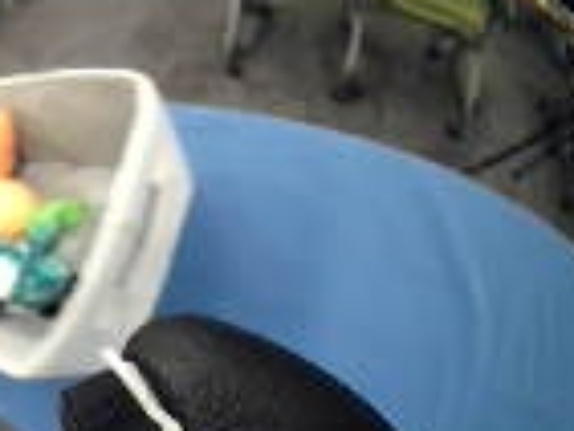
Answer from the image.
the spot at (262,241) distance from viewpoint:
35.8cm
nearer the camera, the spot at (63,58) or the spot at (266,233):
the spot at (266,233)
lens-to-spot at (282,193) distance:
38.2cm
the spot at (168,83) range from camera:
131.9cm
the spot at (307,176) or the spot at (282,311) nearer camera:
the spot at (282,311)
